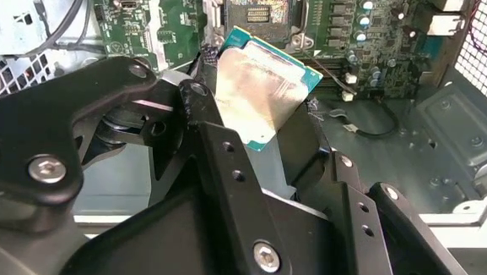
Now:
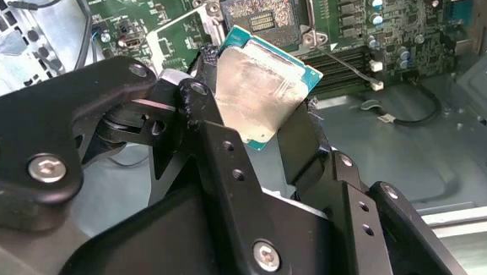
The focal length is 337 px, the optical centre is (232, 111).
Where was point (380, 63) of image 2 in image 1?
[354, 77]
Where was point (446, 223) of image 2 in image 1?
hidden
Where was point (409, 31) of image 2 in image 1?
[385, 54]
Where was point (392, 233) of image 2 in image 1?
on the gripper
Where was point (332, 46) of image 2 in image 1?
[316, 52]
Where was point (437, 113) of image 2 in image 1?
[395, 131]
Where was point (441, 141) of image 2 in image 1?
[394, 156]
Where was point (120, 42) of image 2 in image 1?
[115, 1]
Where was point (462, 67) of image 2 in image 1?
[421, 96]
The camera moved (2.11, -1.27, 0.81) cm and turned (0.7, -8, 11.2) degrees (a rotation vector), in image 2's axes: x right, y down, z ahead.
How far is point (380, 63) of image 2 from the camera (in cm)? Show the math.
Match in image 1: (354, 77)
Lens distortion: small
With the camera's turn undone = (354, 77) rotated by (-0.7, 8, -11.2) degrees = (401, 50)
Parallax in x = 401 - 380 = 21 px
Pixels from centre = 401 - 232 = 169 px
Depth = (focal length · move right - pixels from centre · move ahead) / parallax = (337 · 2.11 - 169 · 0.81) / 21 = (711.07 - 136.89) / 21 = 574.18 / 21 = 27.3 cm
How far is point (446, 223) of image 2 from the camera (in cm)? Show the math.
Match in image 1: hidden, so can't triangulate
Depth by eye ≈ 19.5 cm
